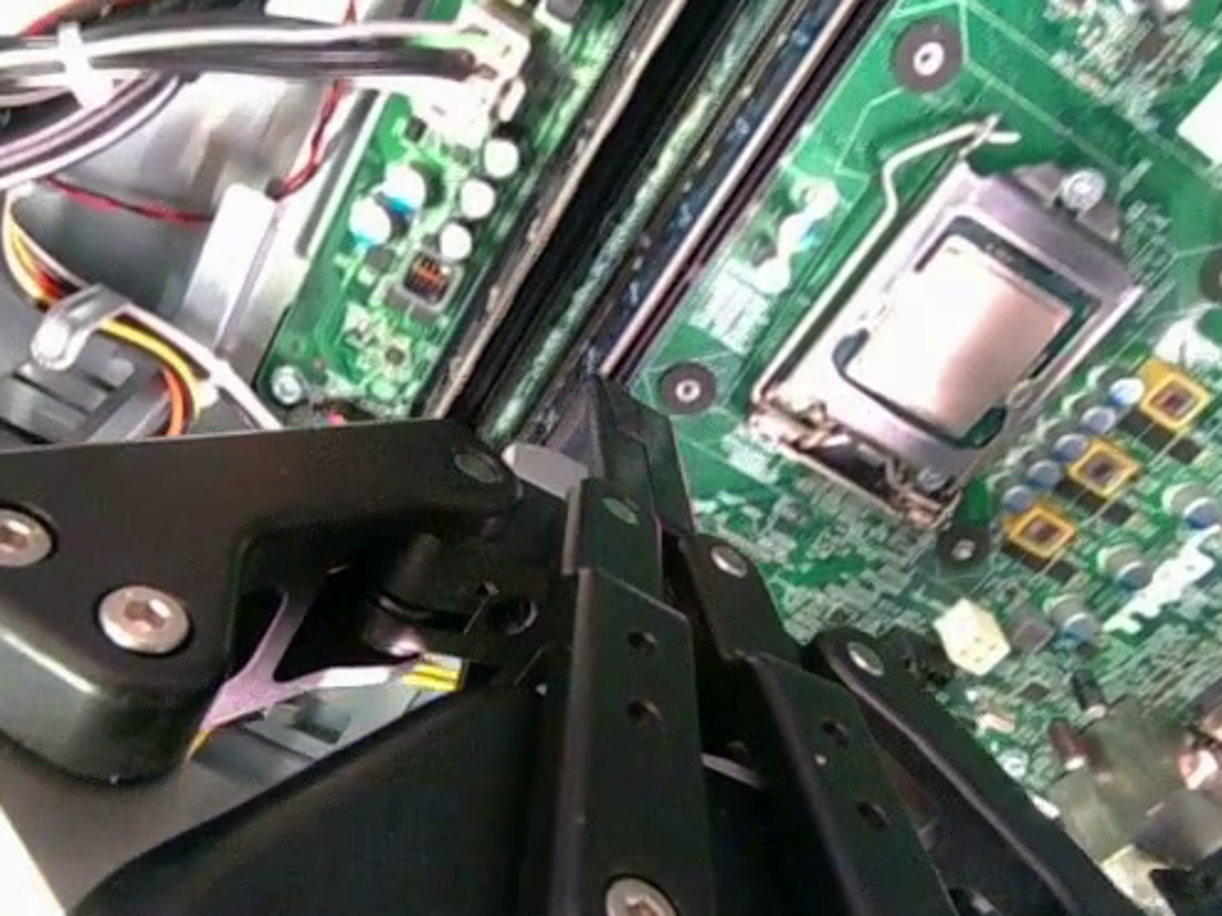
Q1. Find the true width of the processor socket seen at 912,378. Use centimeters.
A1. 6.7 cm

